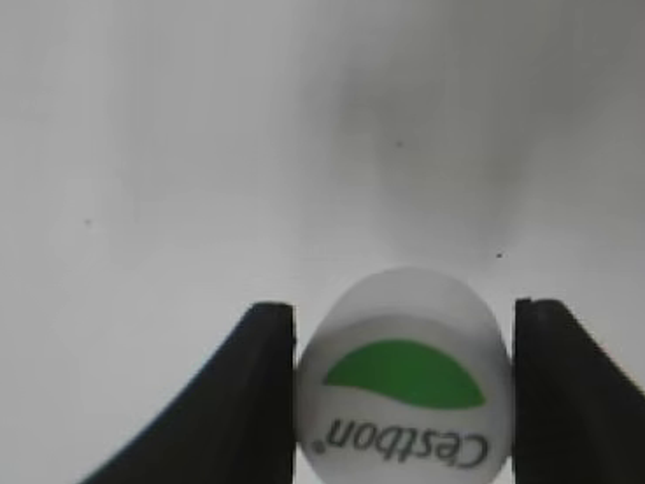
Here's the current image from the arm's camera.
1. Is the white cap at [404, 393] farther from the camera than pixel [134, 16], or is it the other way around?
Pixel [134, 16]
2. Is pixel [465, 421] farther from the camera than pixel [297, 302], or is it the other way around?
Pixel [297, 302]
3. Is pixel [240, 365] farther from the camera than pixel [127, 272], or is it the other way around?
Pixel [127, 272]
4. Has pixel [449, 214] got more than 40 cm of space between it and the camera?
No
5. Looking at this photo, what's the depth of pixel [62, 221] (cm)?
17.1 cm
